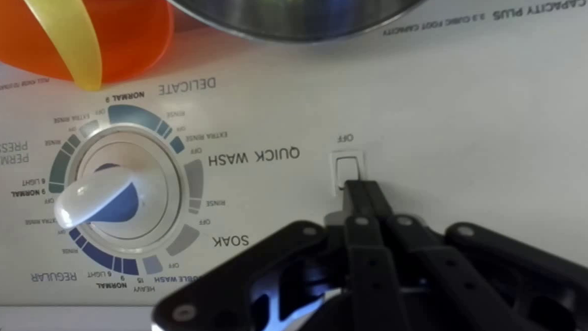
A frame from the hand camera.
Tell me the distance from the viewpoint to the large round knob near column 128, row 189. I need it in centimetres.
approx. 17.8 centimeters
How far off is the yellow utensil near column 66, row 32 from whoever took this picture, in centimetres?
approx. 16.3 centimeters
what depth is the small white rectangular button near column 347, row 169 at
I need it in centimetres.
approx. 17.5 centimeters
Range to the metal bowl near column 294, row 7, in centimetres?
approx. 14.4 centimeters
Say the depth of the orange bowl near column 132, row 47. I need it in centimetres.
approx. 19.3 centimeters
